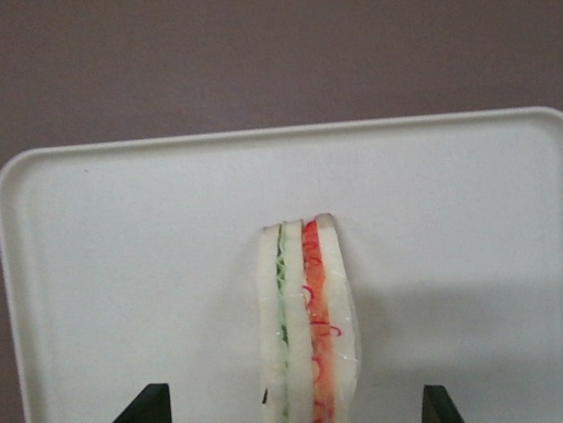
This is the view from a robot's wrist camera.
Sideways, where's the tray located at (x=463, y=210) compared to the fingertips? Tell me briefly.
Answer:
From here, 9.9 cm to the right.
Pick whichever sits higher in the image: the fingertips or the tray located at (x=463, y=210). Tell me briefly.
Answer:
In the image, the tray located at (x=463, y=210) appears higher than the fingertips.
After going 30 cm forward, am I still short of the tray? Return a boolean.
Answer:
false
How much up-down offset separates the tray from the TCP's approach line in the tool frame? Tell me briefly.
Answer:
Roughly 6.1 cm up.
